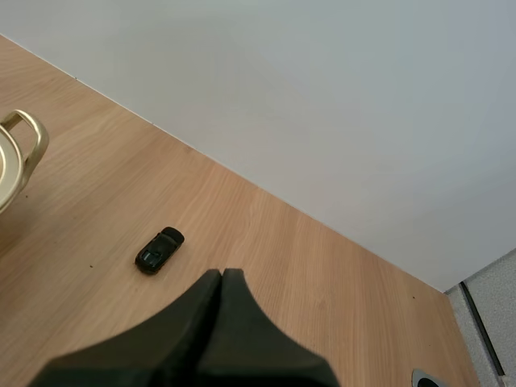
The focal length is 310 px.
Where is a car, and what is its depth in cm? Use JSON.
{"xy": [159, 251], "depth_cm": 33.0}
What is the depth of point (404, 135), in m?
0.436
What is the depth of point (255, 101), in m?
0.453
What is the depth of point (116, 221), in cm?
35.3
